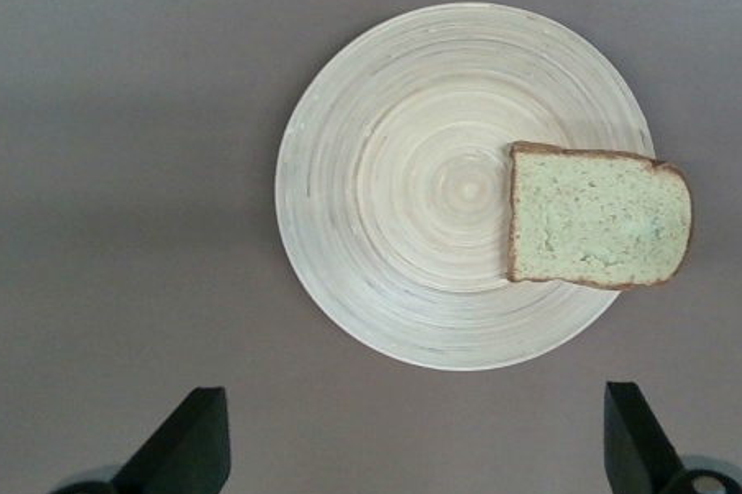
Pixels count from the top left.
the plate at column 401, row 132 side relative to gripper (left/right) - Left
Up/down (gripper camera) from the gripper's centerline to the plate - Up
remaining TCP advance to the bread at column 603, row 219 - 33.4 cm
